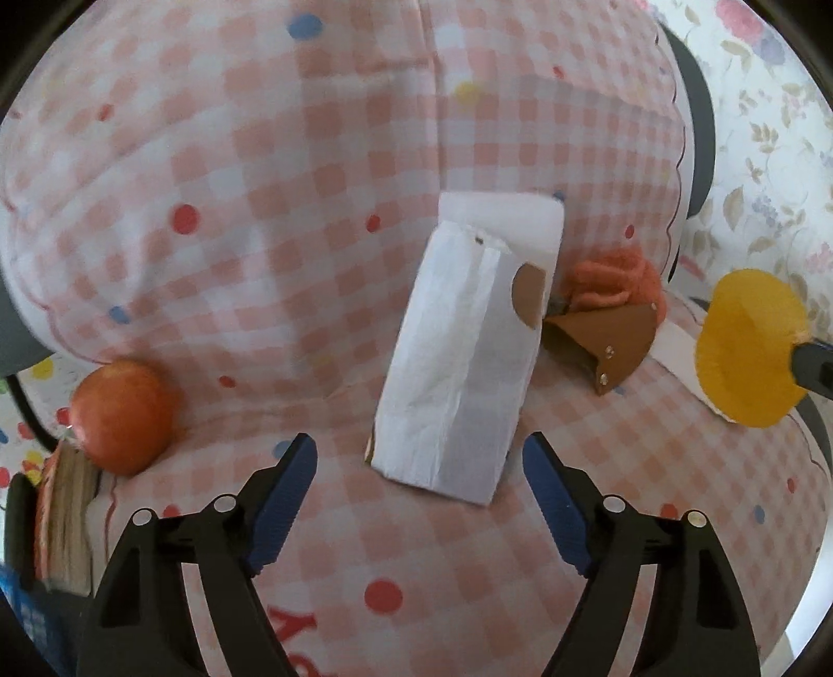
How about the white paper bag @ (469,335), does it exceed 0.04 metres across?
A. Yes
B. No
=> A. Yes
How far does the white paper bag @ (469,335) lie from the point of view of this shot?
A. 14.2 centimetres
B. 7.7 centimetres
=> A. 14.2 centimetres
